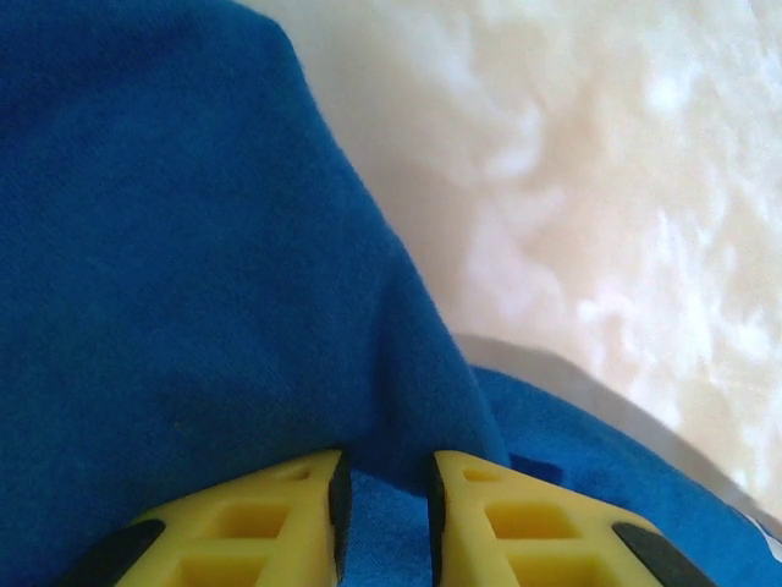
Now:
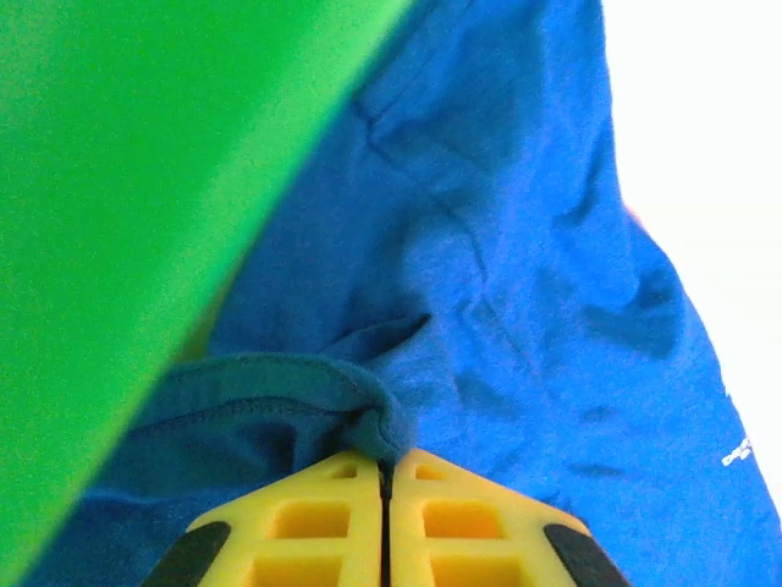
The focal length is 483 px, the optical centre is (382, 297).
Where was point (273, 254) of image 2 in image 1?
out of view
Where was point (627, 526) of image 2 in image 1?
out of view
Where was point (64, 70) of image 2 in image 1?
out of view
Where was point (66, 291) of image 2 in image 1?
out of view
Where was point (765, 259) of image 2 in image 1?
out of view
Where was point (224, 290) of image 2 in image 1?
out of view
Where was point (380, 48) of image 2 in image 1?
out of view
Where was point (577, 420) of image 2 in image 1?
out of view
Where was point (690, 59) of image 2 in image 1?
out of view
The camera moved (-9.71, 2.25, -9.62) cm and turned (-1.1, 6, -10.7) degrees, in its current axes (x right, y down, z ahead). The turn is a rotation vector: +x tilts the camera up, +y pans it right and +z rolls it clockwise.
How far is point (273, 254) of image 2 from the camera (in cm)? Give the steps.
Same point in image 1: out of view, so can't triangulate
Estimated depth ≈ 12.5 cm
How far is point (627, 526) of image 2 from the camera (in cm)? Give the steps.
Same point in image 1: out of view, so can't triangulate
Estimated depth ≈ 22.7 cm
